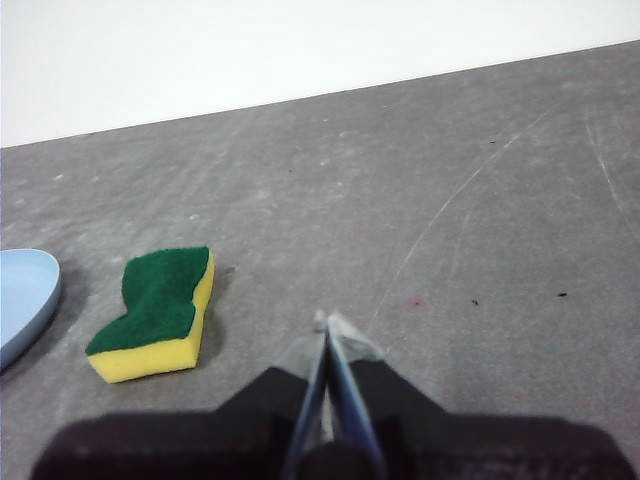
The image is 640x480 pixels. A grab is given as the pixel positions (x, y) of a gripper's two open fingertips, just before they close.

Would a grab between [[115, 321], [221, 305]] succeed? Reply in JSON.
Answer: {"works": true}

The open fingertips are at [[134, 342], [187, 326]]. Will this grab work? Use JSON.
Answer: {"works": false, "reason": "too_narrow"}

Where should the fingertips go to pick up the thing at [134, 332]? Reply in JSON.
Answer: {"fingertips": [[123, 311], [227, 277]]}

